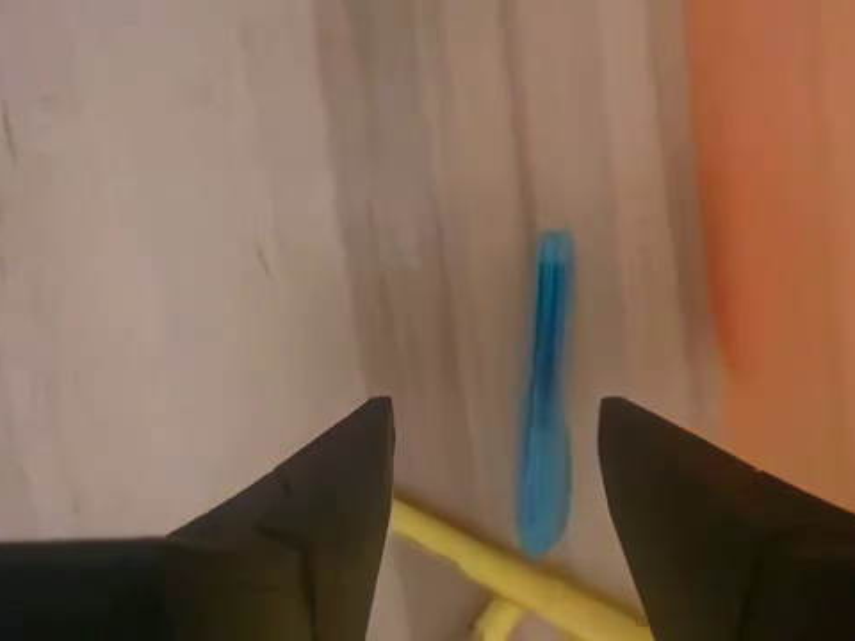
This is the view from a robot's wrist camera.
To center on the blue marker at (544, 390), the arm must translate right.
The arm's lateral step to align the jaws with the yellow marker at (504, 574) is 7 millimetres right.
Looking down the gripper's axis, the fingertips are behind the blue marker at (544, 390) by 50 millimetres.
The picture puts the yellow marker at (504, 574) at a depth of 168 millimetres.
